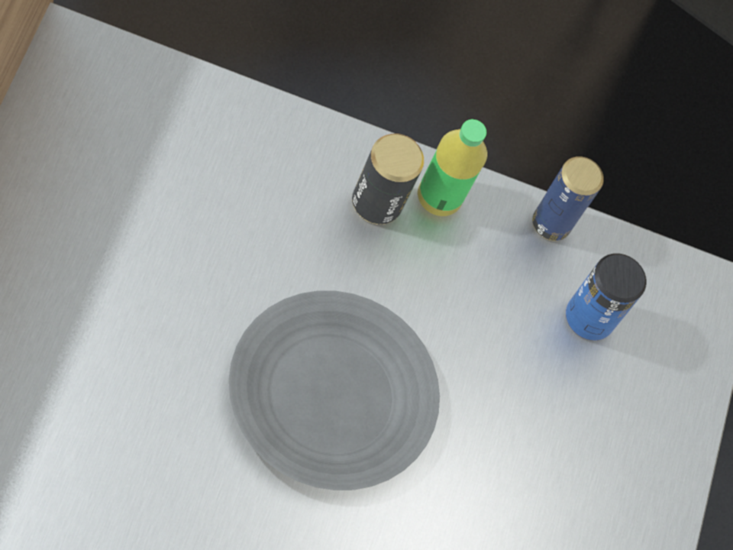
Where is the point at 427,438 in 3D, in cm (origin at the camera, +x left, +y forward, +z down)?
(-7.3, 216.6, 19.2)

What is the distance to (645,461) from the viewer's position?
2.241 metres

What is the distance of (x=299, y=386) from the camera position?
218.4cm

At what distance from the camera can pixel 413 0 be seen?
3.369m

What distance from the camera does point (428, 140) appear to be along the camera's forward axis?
3.246m

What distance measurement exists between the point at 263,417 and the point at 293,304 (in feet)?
0.484

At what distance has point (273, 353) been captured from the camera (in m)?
2.191

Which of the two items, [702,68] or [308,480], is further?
[702,68]

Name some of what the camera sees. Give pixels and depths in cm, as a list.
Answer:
- can [567,198]: 225.0 cm
- bottle [453,169]: 222.7 cm

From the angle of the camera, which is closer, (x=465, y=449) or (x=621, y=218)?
(x=465, y=449)

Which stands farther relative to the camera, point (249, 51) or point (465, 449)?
point (249, 51)

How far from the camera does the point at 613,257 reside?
221.3cm

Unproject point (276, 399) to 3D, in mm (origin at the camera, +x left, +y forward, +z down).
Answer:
(106, 2170, 148)

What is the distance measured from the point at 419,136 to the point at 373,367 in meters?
1.094

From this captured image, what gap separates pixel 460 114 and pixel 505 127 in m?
0.083

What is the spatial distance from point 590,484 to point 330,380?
33.8 cm

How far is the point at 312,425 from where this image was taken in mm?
2165

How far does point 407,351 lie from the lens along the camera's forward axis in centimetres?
221.9
